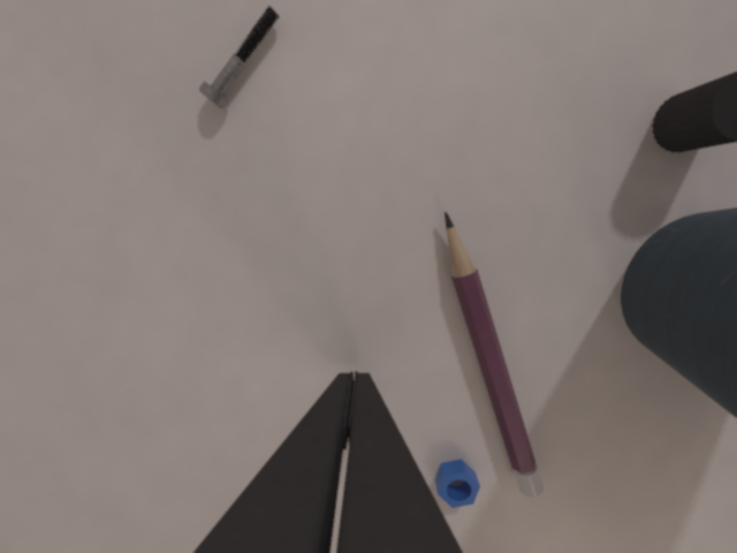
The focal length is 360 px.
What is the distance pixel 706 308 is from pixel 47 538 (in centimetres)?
28.7

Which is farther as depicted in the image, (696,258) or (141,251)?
(141,251)

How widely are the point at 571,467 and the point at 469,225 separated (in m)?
0.117

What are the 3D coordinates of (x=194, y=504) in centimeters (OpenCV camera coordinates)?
(-8.2, 10.7, 16.7)

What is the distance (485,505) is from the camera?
162 millimetres

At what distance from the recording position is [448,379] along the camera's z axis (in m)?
0.151

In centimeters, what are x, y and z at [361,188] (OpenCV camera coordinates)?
(-0.3, -3.4, 13.7)

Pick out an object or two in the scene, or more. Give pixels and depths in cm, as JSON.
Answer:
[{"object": "pencil", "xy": [493, 365], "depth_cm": 13.9}, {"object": "nut", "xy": [458, 491], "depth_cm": 15.7}, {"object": "cap", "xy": [698, 116], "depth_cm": 11.1}, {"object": "bolt", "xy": [238, 59], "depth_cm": 12.3}]

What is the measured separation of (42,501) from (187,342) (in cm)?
11.3

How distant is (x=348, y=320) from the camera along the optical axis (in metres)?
0.147

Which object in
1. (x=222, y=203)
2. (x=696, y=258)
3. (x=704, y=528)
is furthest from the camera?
(x=704, y=528)

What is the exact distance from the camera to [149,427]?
160 millimetres

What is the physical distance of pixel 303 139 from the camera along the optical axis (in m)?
0.134

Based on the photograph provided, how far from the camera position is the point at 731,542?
16.1cm

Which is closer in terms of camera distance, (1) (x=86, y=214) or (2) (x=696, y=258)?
(2) (x=696, y=258)

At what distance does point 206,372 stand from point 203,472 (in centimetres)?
5.0

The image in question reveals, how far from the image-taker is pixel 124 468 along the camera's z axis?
164mm

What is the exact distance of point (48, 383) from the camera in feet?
0.516
